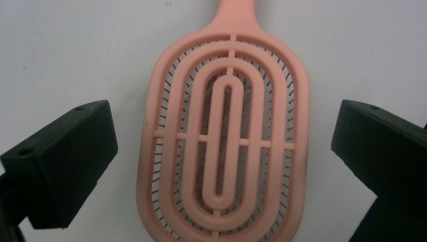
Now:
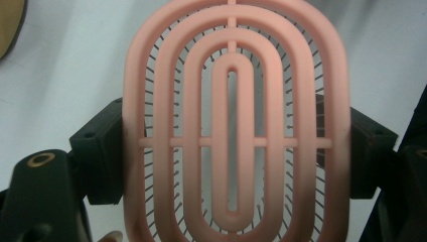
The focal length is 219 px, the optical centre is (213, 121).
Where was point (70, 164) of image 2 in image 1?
on the gripper
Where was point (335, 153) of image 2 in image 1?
moved
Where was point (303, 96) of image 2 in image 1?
moved
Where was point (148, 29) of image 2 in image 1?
moved
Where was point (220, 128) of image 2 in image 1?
moved
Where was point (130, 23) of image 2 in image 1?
out of view
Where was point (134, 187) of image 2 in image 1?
moved
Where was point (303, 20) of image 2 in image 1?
moved
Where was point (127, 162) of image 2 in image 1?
moved
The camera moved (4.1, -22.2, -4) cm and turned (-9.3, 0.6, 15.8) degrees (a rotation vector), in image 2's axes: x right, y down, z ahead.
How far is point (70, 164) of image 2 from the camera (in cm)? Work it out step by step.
In image 1: it moves with the camera, so can't triangulate
Depth ≈ 6.7 cm
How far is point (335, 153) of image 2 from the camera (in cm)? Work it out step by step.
In image 1: it moved, so can't triangulate
Depth ≈ 6.9 cm
